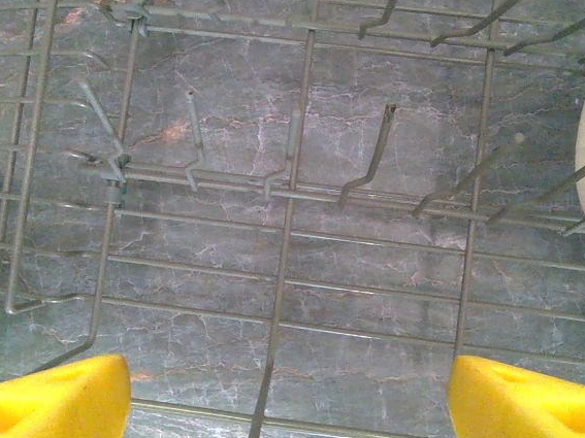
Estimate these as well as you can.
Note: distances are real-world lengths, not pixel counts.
Operator: what is distance between the point at (184, 29) and the point at (507, 313)
A rough figure will do.
Robot: 0.29 meters
Operator: Length of the straight line joining the point at (265, 434) and the point at (352, 239)? A rough figure will do.
Robot: 0.14 meters
Operator: What is the distance between the camera and the point at (47, 308)? A rough figure will do.
Robot: 0.27 meters
Operator: Guess how far the point at (184, 29) is from the lens. A rough figure will do.
Robot: 0.26 meters
Operator: What's the depth to the point at (352, 239)? A rough figure will do.
Robot: 0.24 meters
